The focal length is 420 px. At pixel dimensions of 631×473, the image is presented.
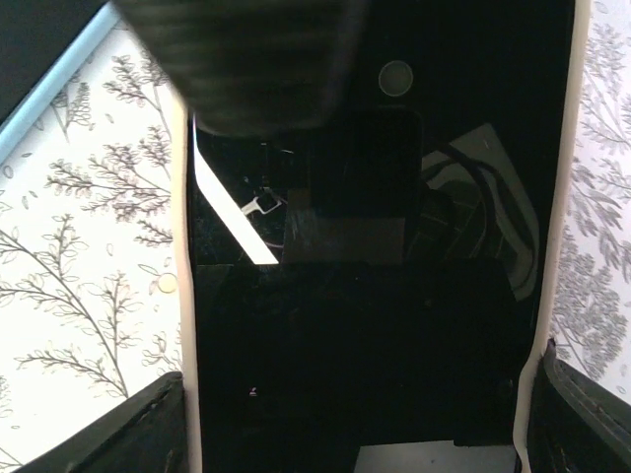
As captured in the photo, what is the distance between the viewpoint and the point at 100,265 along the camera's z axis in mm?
190

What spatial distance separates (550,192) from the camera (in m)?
0.080

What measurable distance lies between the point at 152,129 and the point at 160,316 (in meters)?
0.085

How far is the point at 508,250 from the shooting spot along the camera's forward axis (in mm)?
82

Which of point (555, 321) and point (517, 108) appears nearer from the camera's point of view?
point (517, 108)

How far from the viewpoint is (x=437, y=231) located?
82 millimetres

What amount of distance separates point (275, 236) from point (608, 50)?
30.1 centimetres

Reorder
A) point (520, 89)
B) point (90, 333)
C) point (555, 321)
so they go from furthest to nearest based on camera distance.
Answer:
point (555, 321) > point (90, 333) > point (520, 89)

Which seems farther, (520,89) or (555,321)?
(555,321)

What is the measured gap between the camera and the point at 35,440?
18.0cm

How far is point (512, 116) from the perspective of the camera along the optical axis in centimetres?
7.8

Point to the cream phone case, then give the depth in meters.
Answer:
(357,297), 0.085 meters

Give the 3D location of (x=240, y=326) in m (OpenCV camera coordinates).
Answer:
(-0.015, 0.018, 0.088)

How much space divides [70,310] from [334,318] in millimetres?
147

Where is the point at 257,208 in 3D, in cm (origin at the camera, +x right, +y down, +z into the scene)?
(-1.1, -0.5, 8.3)

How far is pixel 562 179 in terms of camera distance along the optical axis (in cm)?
8.2

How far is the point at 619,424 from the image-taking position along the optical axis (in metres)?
0.060

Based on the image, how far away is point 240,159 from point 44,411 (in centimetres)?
16.3
